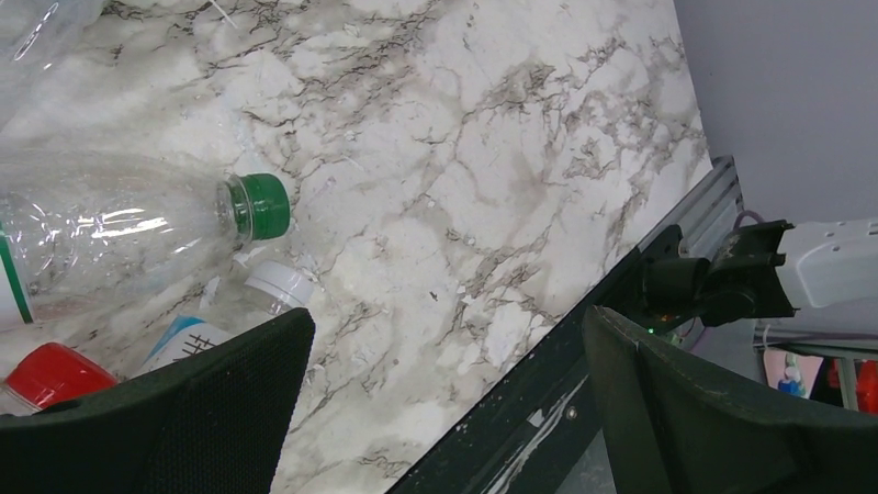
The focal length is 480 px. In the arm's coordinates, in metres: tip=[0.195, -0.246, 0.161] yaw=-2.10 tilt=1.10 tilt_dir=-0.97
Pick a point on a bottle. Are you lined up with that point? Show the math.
Bottle: pixel (276, 290)
Going straight down, the gripper lands at: (274, 303)
Offset right in the picture ≈ -0.015 m
Offset up in the picture ≈ 0.008 m
Picture right, in the arm's axes = (cos(yaw), sin(yaw)) = (cos(-2.10), sin(-2.10)) = (-0.505, -0.863)
Picture up, in the arm's axes = (-sin(yaw), cos(yaw)) = (0.863, -0.505)
Move = offset right × picture right + offset up × picture up = -0.015 × (-0.505, -0.863) + 0.008 × (0.863, -0.505) = (0.014, 0.009) m
Goal = tip + move = (0.195, -0.246) + (0.014, 0.009) = (0.209, -0.237) m
Distance to move = √(0.014² + 0.009²) = 0.017 m
Lined up (within 0.02 m)? 0.017 < 0.02, so yes
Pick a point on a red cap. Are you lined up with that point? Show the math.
Red cap: pixel (56, 374)
Going straight down, the gripper lands at: (274, 303)
Offset right in the picture ≈ -0.092 m
Offset up in the picture ≈ -0.023 m
Picture right, in the arm's axes = (cos(yaw), sin(yaw)) = (cos(-2.10), sin(-2.10)) = (-0.505, -0.863)
Picture up, in the arm's axes = (-sin(yaw), cos(yaw)) = (0.863, -0.505)
Move = offset right × picture right + offset up × picture up = -0.092 × (-0.505, -0.863) + (-0.023) × (0.863, -0.505) = (0.027, 0.091) m
Goal = tip + move = (0.195, -0.246) + (0.027, 0.091) = (0.222, -0.155) m
Distance to move = √(0.027² + 0.091²) = 0.095 m
Lined up (within 0.02 m)? 0.095 ≥ 0.02, so no
